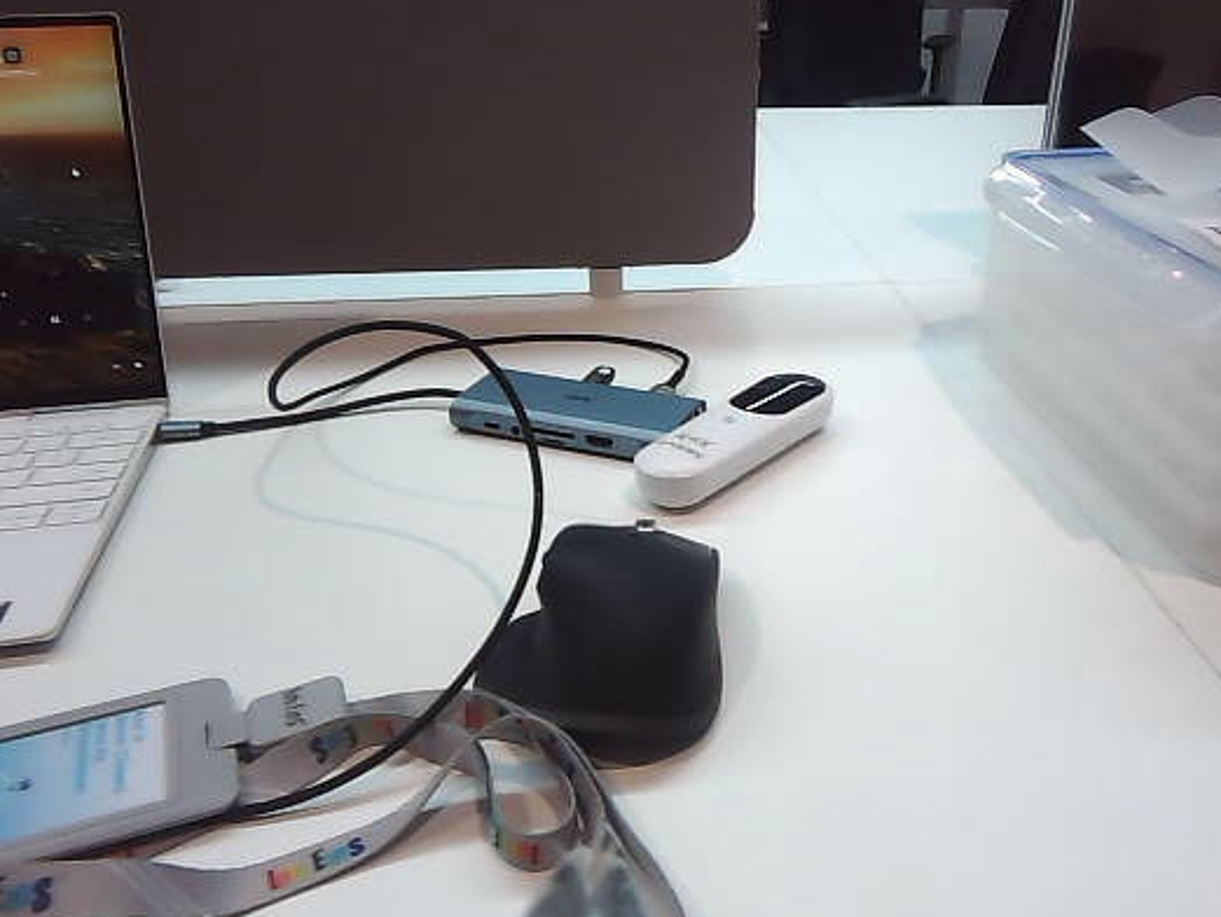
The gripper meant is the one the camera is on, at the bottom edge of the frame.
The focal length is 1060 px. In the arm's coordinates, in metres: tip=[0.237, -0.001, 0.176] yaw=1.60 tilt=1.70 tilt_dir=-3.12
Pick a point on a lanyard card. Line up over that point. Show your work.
Lanyard card: pixel (64, 770)
Where the gripper would land: below the picture
Error right in the picture ≈ -0.191 m
Error up in the picture ≈ 0.182 m
Picture right, in the arm's axes = (cos(yaw), sin(yaw)) = (cos(1.60), sin(1.60)) = (-0.029, 1.000)
Picture up, in the arm's axes = (-sin(yaw), cos(yaw)) = (-1.000, -0.029)
Move = error right × picture right + error up × picture up = -0.191 × (-0.029, 1.000) + 0.182 × (-1.000, -0.029) = (-0.176, -0.196) m
New position = tip + move = (0.237, -0.001) + (-0.176, -0.196) = (0.061, -0.197) m
Length of the move = √((-0.176)² + (-0.196)²) = 0.263 m
Already lined up (within 0.02 m)? 0.263 ≥ 0.02, so no
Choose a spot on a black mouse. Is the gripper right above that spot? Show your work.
Black mouse: pixel (618, 632)
Where the gripper would land: below the picture
Error right in the picture ≈ -0.024 m
Error up in the picture ≈ 0.216 m
Picture right, in the arm's axes = (cos(yaw), sin(yaw)) = (cos(1.60), sin(1.60)) = (-0.029, 1.000)
Picture up, in the arm's axes = (-sin(yaw), cos(yaw)) = (-1.000, -0.029)
Move = error right × picture right + error up × picture up = -0.024 × (-0.029, 1.000) + 0.216 × (-1.000, -0.029) = (-0.215, -0.030) m
New position = tip + move = (0.237, -0.001) + (-0.215, -0.030) = (0.022, -0.031) m
Length of the move = √((-0.215)² + (-0.030)²) = 0.217 m
Lined up (within 0.02 m)? 0.217 ≥ 0.02, so no
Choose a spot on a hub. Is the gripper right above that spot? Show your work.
Hub: pixel (574, 410)
Where the gripper would land: below the picture
Error right in the picture ≈ -0.064 m
Error up in the picture ≈ 0.427 m
Picture right, in the arm's axes = (cos(yaw), sin(yaw)) = (cos(1.60), sin(1.60)) = (-0.029, 1.000)
Picture up, in the arm's axes = (-sin(yaw), cos(yaw)) = (-1.000, -0.029)
Move = error right × picture right + error up × picture up = -0.064 × (-0.029, 1.000) + 0.427 × (-1.000, -0.029) = (-0.425, -0.076) m
New position = tip + move = (0.237, -0.001) + (-0.425, -0.076) = (-0.188, -0.077) m
Length of the move = √((-0.425)² + (-0.076)²) = 0.432 m
Lined up (within 0.02 m)? 0.432 ≥ 0.02, so no
